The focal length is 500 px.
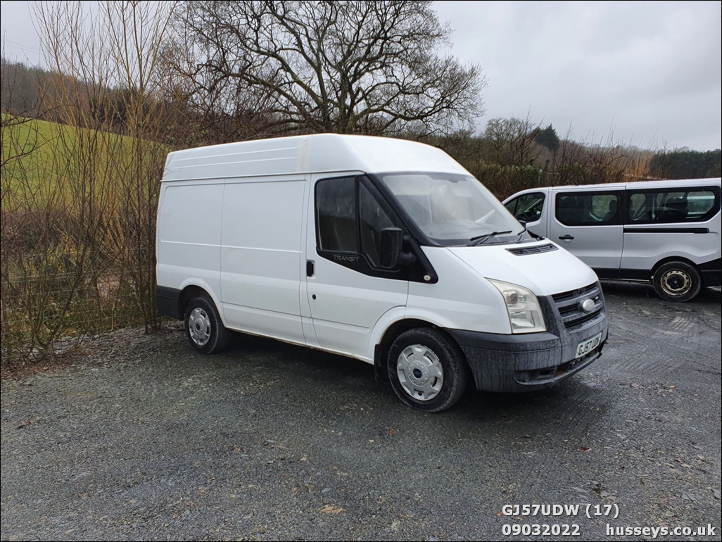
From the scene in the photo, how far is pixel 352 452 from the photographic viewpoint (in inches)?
137

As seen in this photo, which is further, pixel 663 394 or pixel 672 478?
pixel 663 394

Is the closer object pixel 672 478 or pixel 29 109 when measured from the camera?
pixel 672 478

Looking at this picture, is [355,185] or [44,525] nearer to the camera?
[44,525]

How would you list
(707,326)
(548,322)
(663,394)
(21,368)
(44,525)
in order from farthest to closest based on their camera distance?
(707,326), (21,368), (663,394), (548,322), (44,525)

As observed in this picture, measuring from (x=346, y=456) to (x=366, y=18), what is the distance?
19183 mm

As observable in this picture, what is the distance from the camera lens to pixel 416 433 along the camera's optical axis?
371cm

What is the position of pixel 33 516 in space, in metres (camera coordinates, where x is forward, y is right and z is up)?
(2.85, -1.88, -1.41)

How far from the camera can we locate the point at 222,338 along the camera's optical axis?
5.51 metres

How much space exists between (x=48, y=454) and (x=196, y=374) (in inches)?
65.6

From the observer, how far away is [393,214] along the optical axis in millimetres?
4027

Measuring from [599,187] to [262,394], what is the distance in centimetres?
745

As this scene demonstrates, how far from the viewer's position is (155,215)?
6559 mm

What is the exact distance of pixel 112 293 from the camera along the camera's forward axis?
6.42 meters

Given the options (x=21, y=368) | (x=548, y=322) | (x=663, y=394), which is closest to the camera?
(x=548, y=322)

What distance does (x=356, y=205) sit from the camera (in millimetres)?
4219

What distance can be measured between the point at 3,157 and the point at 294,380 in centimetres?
358

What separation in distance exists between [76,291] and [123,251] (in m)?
0.82

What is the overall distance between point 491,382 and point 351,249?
157 centimetres

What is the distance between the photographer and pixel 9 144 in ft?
15.9

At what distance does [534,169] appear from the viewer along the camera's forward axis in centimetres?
1484

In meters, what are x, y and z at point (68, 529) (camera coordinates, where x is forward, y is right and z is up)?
(2.73, -1.61, -1.42)

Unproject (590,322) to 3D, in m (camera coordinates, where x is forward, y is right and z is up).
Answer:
(4.04, 1.87, -0.42)
